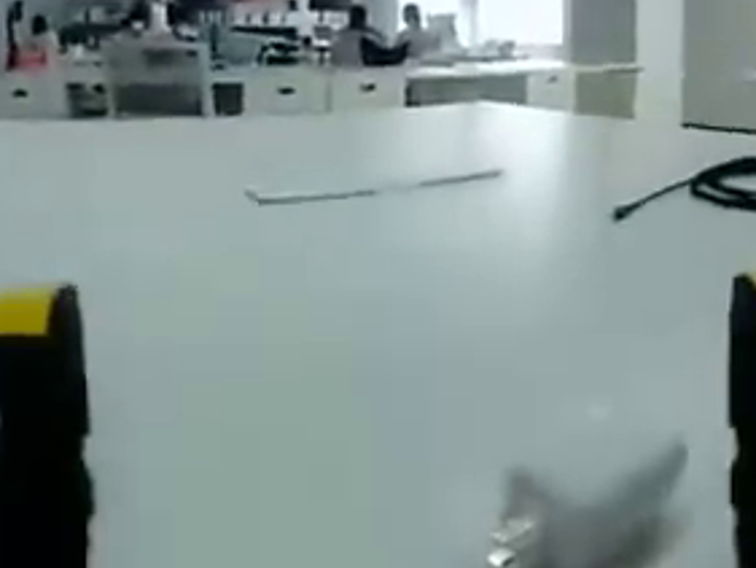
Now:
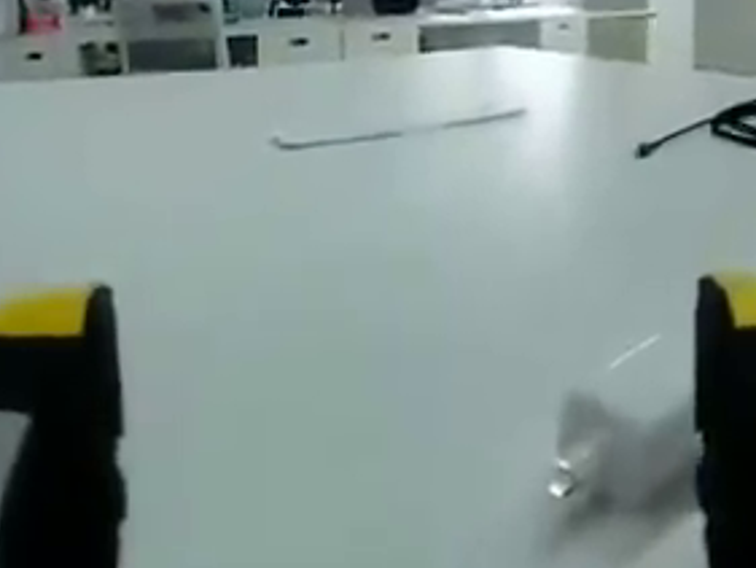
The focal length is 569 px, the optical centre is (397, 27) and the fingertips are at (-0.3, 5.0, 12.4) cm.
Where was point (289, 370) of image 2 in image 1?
[248, 423]
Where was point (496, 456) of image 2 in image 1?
[448, 515]
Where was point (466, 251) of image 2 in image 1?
[434, 312]
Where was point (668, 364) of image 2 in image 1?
[616, 438]
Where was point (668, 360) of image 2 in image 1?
[617, 433]
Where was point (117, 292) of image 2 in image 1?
[82, 292]
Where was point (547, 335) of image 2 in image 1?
[507, 399]
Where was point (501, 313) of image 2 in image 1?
[463, 376]
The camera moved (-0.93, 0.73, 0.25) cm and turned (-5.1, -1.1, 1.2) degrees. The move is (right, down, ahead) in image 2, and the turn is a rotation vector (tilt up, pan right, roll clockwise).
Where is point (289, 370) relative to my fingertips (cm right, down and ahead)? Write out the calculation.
Match in image 1: (248, 423)
Lens distortion: too large to triangulate
Depth ≈ 19.6 cm
Right of the camera ≈ -4.4 cm
Down from the camera ≈ 13.8 cm
From the fingertips = (right, down, depth) - fingertips = (-4.4, 13.8, 19.6) - (-0.3, 5.0, 12.4) = (-4.1, 8.8, 7.2) cm
Would the fingertips close on that exact spot? no
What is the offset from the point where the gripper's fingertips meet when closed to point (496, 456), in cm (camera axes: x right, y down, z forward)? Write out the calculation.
Match in image 1: (448, 515)
Lens distortion: too large to triangulate
Depth ≈ 14.4 cm
Right of the camera ≈ 3.2 cm
Down from the camera ≈ 14.0 cm
From the fingertips = (right, down, depth) - fingertips = (3.2, 14.0, 14.4) - (-0.3, 5.0, 12.4) = (3.5, 9.0, 2.0) cm
Would the fingertips close on that exact spot? no
